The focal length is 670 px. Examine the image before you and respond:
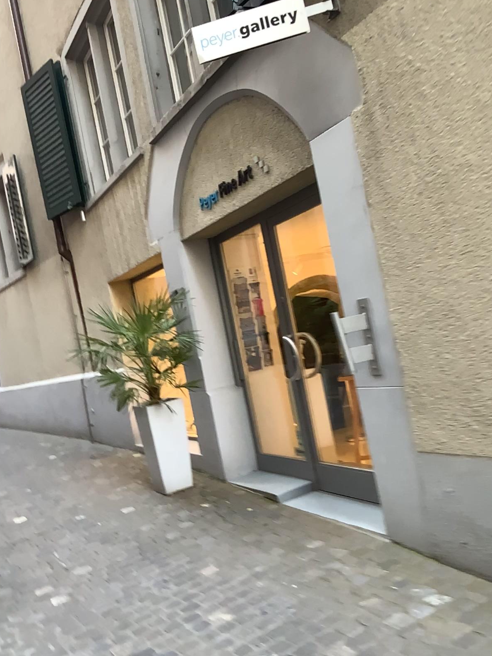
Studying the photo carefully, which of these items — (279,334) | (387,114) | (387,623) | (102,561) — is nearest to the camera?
(387,623)

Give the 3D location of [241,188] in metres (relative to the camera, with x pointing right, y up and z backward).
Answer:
(-0.03, 0.91, -4.36)

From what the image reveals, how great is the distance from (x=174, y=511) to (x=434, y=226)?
2875 millimetres

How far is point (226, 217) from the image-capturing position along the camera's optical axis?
14.9 feet

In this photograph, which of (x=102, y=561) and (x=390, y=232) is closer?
(x=390, y=232)

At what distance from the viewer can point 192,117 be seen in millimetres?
4799

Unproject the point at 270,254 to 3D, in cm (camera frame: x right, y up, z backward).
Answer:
(17, 51, -463)

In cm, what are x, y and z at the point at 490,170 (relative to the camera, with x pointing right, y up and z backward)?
(94, 60, -257)

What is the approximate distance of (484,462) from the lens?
113 inches

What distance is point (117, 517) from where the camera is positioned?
188 inches

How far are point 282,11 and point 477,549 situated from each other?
8.58ft

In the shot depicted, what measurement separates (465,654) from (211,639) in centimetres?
103

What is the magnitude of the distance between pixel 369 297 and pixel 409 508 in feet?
3.51

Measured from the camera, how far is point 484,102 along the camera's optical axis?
254 centimetres

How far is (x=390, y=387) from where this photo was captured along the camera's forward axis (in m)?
3.36

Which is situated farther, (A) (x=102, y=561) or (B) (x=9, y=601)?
(A) (x=102, y=561)

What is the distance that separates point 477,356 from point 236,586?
1.61 meters

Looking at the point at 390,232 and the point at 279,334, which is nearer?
the point at 390,232

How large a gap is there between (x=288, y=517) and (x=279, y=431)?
0.89 metres

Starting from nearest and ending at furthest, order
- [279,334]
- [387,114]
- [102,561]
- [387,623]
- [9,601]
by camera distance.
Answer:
[387,623]
[387,114]
[9,601]
[102,561]
[279,334]

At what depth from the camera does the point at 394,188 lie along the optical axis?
10.0 ft

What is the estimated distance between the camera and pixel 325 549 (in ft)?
11.7

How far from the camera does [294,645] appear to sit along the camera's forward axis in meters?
2.67
